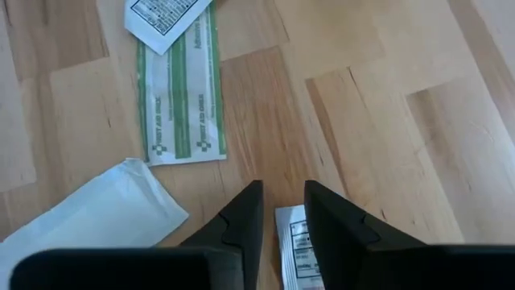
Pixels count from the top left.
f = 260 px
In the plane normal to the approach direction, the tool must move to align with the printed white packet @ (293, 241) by 0.4 centimetres right and 2.8 centimetres down.
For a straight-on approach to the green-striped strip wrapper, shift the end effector 4.8 centimetres left and 3.3 centimetres up.
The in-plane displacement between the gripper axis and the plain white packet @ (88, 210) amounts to 8.8 centimetres left and 1.3 centimetres down.
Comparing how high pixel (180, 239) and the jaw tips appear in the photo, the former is lower.
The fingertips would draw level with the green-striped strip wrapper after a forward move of 3.1 centimetres.
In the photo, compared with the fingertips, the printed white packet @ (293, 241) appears lower.
